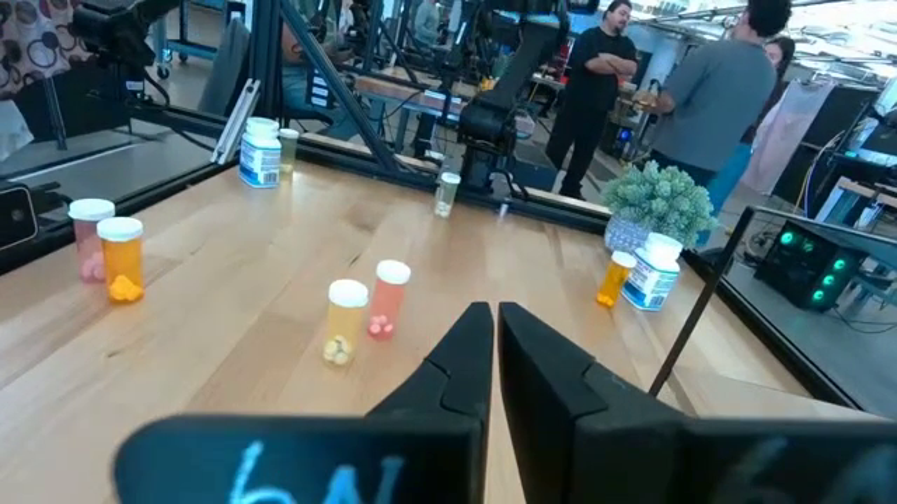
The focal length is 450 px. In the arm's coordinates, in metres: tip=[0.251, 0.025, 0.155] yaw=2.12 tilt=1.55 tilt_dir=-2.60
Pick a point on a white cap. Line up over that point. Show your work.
White cap: pixel (91, 209)
Where the gripper would land: below the image
Gap right in the image ≈ -0.256 m
Gap up in the image ≈ 0.219 m
Image right, in the arm's axes = (cos(yaw), sin(yaw)) = (cos(2.12), sin(2.12)) = (-0.522, 0.853)
Image up, in the arm's axes = (-sin(yaw), cos(yaw)) = (-0.853, -0.522)
Move = gap right · image right + gap up · image up = -0.256 · (-0.522, 0.853) + 0.219 · (-0.853, -0.522) = (-0.053, -0.333) m
Target = tip + move = (0.251, 0.025) + (-0.053, -0.333) = (0.198, -0.308) m
Distance to move = √((-0.053)² + (-0.333)²) = 0.337 m
Lined up to begin with (within 0.02 m)? 0.337 ≥ 0.02, so no
